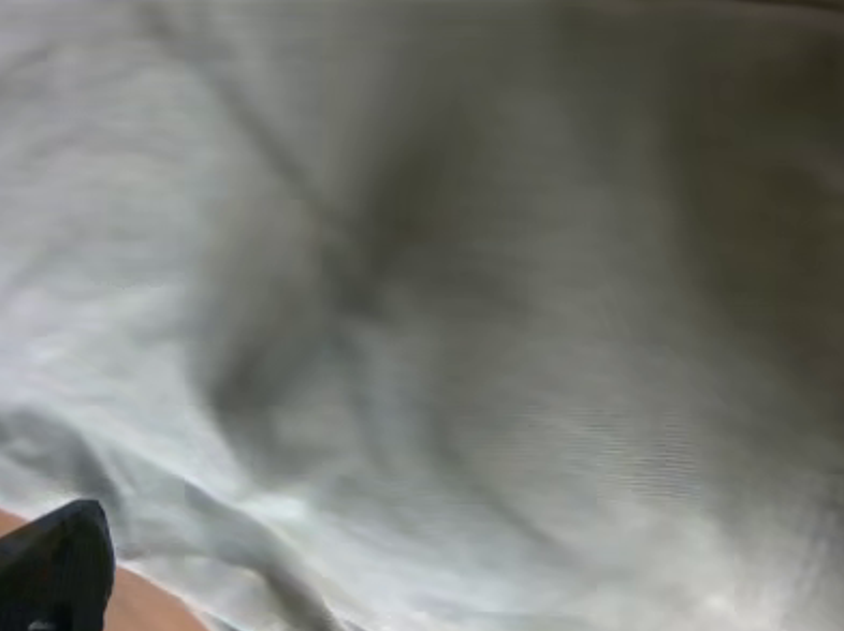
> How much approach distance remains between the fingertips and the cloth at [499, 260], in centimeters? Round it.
2 centimeters or so.
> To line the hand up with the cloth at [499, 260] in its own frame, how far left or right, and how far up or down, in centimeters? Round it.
Move the gripper 1 centimeter to the right and 4 centimeters up.
